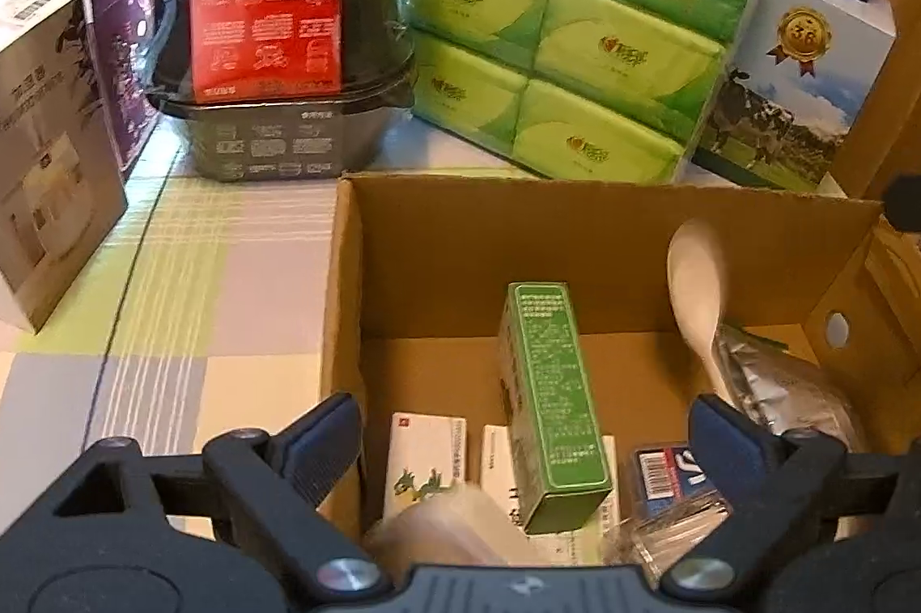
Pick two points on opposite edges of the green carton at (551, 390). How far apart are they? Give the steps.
Actual span ≈ 12.5 cm
Edge pixels: (537, 283), (570, 531)
Span in the image = √((570 - 537)² + (531 - 283)²) = 250 px
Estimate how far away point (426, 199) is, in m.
0.28
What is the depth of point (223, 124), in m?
0.38
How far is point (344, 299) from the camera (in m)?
0.23
